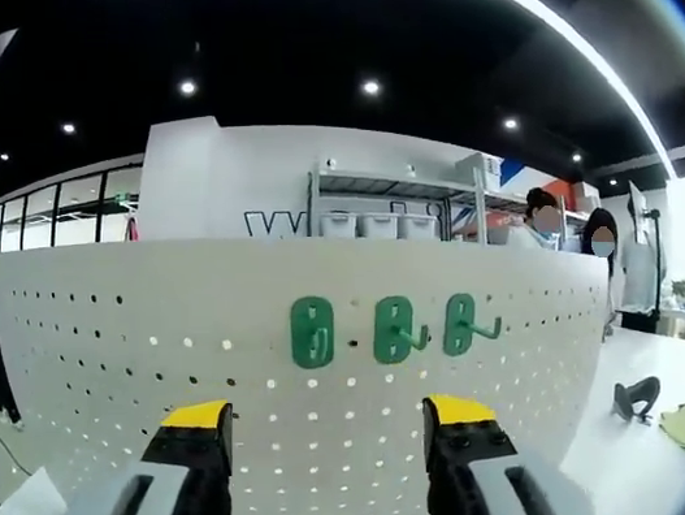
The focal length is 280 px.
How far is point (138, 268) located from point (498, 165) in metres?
3.115

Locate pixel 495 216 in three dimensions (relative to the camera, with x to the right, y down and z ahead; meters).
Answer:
(1.849, -0.512, 2.920)

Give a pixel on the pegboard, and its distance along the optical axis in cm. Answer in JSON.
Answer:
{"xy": [161, 332], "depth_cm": 14.0}

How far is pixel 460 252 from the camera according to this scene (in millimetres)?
178

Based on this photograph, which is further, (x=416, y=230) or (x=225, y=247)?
(x=416, y=230)

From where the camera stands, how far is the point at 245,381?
0.150m

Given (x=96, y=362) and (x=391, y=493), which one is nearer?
(x=96, y=362)

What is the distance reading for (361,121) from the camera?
9.135 ft

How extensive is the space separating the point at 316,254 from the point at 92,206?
411.6cm

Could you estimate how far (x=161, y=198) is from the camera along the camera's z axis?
2091mm

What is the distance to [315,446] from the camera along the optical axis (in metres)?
0.157

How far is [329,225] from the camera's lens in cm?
205.7

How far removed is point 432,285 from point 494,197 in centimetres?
274.8

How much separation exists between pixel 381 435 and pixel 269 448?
8.0cm

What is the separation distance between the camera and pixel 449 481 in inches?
1.93

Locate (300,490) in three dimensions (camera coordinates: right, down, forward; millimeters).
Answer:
(-29, 180, 154)

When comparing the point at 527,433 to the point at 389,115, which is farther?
the point at 389,115

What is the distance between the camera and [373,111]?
2.671 meters
